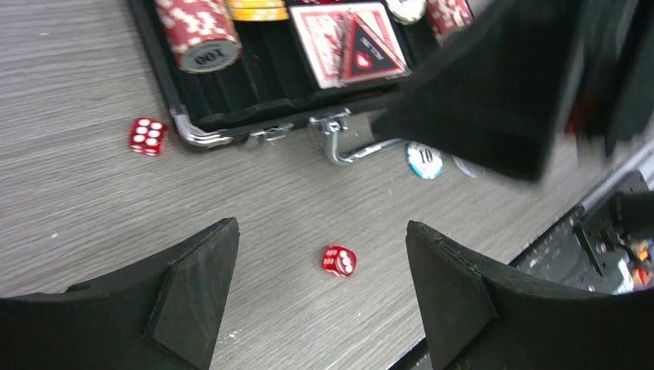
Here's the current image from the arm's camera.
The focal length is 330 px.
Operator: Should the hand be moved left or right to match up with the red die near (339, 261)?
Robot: Should be right.
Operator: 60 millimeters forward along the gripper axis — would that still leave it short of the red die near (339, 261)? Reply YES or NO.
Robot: NO
